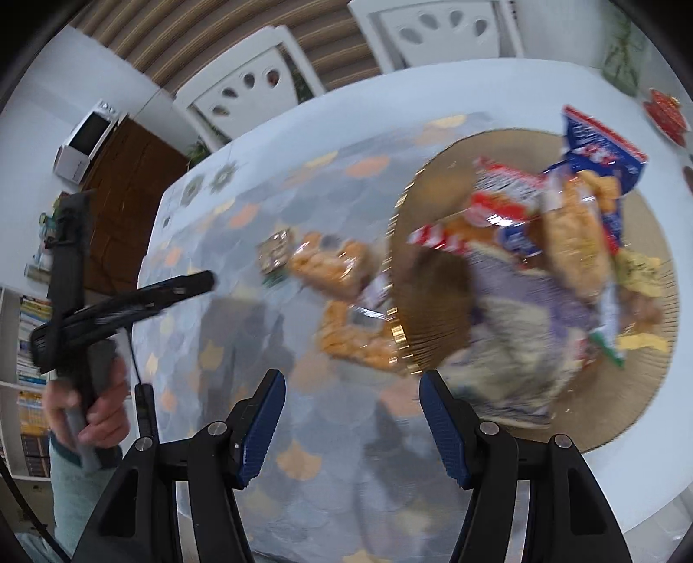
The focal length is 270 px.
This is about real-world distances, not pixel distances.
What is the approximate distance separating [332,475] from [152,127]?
210.9cm

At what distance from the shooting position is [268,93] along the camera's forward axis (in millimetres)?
537

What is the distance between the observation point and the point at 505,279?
0.410 feet

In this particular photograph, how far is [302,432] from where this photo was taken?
0.801ft

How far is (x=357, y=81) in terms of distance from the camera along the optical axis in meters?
1.32

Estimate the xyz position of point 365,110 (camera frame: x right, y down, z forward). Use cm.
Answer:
(2.9, -27.7, 36.8)

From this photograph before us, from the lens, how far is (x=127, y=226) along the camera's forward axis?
105.2 centimetres

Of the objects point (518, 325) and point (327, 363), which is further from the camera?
point (327, 363)

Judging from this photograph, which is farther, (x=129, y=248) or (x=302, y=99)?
(x=129, y=248)

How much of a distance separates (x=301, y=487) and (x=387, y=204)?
1.066 ft

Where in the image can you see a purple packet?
(520,329)

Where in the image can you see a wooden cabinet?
(130, 173)

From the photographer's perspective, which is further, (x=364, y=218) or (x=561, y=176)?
(x=364, y=218)

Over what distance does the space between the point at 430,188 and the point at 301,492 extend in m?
0.33

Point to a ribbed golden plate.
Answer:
[621,397]

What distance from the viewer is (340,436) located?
0.750 ft

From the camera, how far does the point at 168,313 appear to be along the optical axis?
394mm

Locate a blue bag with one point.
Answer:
(598, 152)

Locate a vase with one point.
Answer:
(624, 52)

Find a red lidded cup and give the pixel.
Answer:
[663,112]

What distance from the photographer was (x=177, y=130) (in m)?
1.38

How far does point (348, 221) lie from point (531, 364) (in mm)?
235

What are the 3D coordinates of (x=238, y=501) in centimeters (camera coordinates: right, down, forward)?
(-14.5, 28.4, 24.0)
